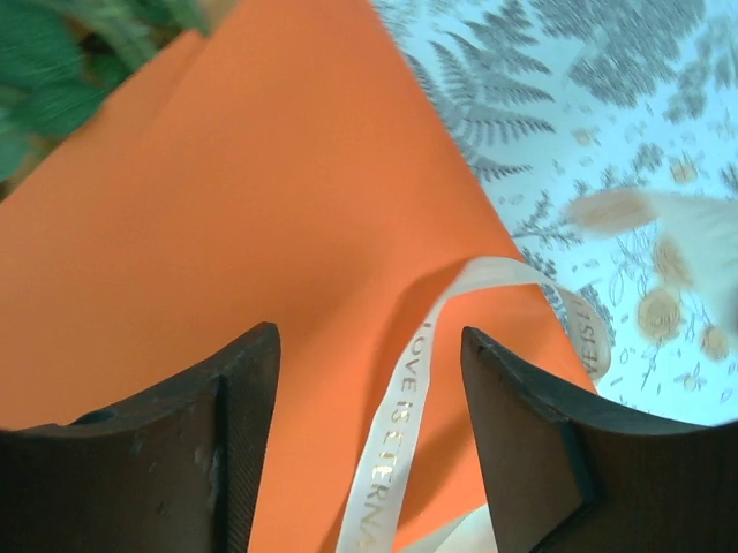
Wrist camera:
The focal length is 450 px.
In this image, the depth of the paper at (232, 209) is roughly 210 mm.
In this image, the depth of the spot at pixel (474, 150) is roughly 269 mm.
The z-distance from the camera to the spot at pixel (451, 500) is 201 mm.
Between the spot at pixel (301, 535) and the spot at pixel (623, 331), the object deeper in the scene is the spot at pixel (623, 331).
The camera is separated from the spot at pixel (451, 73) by 272 mm.
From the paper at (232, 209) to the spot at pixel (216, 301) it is 43 mm.
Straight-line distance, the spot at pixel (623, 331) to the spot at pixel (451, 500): 147 mm.
